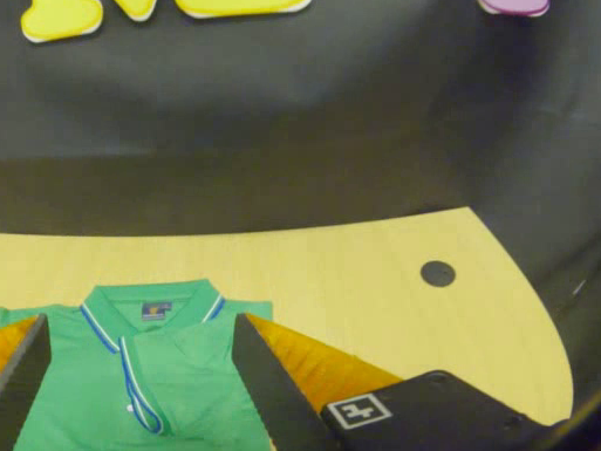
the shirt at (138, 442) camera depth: 28.1 cm
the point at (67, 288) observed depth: 42.9 cm
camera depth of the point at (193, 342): 39.7 cm
